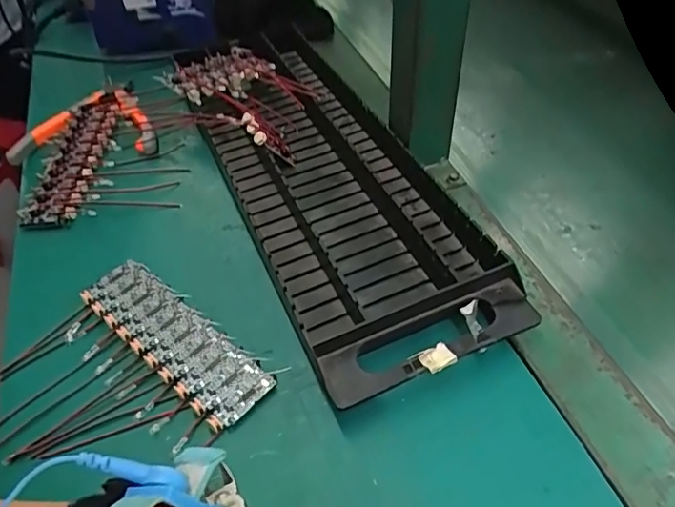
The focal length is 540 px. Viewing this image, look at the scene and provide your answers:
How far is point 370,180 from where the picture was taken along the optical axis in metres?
0.398

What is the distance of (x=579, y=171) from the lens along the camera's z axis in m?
0.471

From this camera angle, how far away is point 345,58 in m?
0.587

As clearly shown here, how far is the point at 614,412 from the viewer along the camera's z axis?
0.295m

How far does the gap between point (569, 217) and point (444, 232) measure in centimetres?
10.5

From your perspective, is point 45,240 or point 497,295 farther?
point 45,240

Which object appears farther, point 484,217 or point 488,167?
point 488,167

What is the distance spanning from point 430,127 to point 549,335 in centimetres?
17.9

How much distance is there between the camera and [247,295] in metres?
0.376

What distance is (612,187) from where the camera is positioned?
463 millimetres

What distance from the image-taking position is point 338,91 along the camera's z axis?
0.507 metres

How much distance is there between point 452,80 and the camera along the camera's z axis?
1.284 feet

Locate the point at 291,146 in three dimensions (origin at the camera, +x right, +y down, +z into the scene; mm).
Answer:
(-40, -93, 467)

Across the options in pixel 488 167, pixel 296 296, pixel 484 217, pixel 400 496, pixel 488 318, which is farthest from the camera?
pixel 488 167

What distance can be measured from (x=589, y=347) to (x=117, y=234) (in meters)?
0.356

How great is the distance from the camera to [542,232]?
403mm

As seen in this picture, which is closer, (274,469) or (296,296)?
(274,469)

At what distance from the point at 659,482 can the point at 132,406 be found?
29.1cm

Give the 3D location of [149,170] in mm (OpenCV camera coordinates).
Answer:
(-167, -74, 477)

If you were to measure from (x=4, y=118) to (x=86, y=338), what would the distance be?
1121 millimetres

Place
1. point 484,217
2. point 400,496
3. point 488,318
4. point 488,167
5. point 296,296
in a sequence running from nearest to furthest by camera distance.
point 400,496, point 488,318, point 296,296, point 484,217, point 488,167

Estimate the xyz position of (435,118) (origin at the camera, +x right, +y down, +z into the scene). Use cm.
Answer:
(7.4, -10.2, 40.7)

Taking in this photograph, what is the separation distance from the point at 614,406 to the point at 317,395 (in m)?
0.166
